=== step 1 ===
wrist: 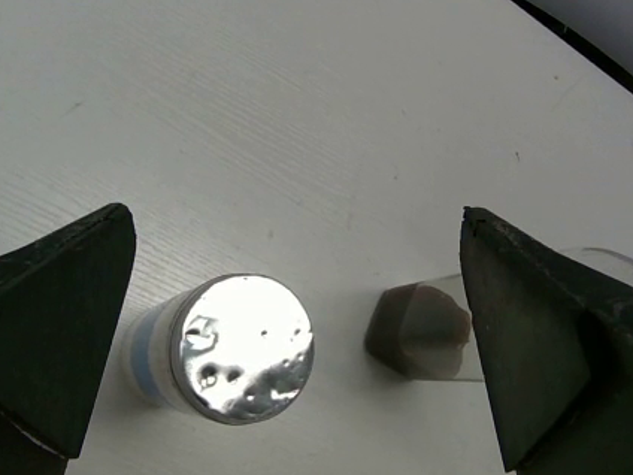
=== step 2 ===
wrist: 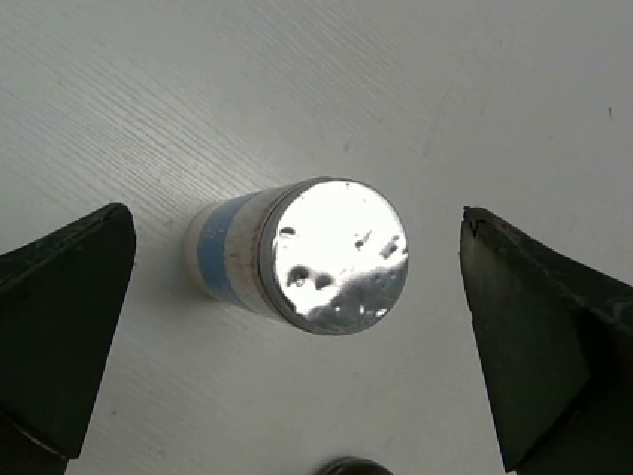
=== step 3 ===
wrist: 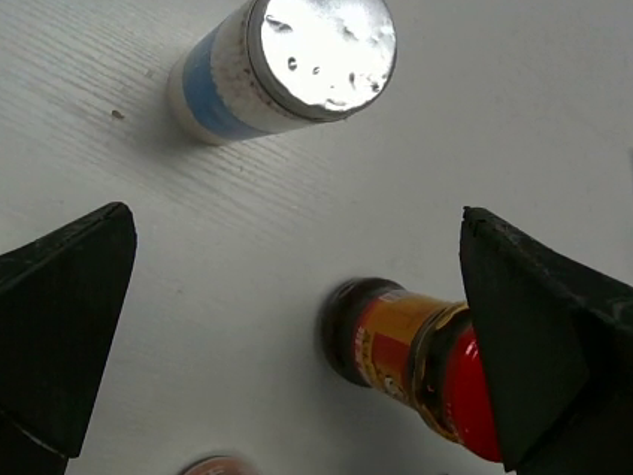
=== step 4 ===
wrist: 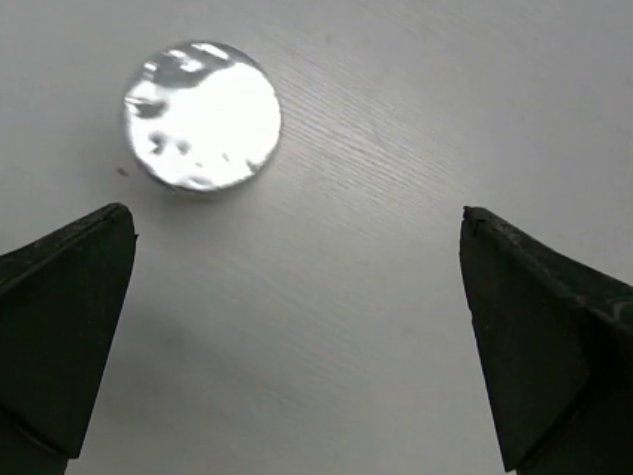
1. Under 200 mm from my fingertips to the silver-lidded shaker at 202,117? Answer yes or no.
yes
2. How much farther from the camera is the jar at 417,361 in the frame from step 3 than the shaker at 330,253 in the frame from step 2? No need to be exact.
65 mm
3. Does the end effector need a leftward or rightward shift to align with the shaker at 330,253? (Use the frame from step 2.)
right
